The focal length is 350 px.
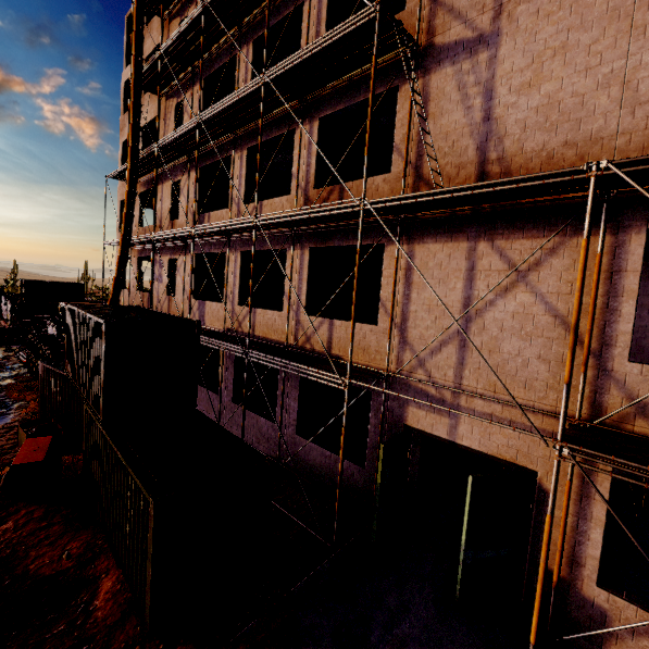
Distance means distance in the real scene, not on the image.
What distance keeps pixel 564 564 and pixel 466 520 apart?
1.89m

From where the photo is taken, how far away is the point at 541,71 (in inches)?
261

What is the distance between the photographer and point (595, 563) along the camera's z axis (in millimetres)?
6200

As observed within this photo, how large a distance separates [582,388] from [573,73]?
18.7ft

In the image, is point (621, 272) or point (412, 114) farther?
point (412, 114)

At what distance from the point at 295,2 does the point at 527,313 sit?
12566 millimetres

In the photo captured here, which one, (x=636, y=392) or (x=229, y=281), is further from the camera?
(x=229, y=281)

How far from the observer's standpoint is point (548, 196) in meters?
6.27

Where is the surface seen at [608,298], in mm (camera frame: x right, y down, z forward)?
(4891, -458, 6004)

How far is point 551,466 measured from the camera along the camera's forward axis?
663 centimetres

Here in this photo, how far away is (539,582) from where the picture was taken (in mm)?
5250

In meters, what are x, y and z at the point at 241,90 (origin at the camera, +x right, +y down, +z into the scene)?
(-2.55, -7.22, 10.61)

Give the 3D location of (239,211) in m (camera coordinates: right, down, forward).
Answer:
(-3.42, -4.57, 13.92)

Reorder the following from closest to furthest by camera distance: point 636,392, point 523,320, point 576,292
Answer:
point 576,292 < point 636,392 < point 523,320

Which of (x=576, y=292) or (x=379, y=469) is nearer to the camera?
(x=576, y=292)

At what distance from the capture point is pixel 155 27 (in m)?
19.8

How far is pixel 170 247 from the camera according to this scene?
1861cm

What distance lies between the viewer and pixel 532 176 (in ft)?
17.2

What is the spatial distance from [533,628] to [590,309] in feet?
16.7

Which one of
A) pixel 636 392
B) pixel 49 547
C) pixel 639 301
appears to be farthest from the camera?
pixel 639 301

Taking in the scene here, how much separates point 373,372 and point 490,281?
11.4 ft

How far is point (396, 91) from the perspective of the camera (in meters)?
9.11

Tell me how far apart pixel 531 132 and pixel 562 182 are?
196 cm
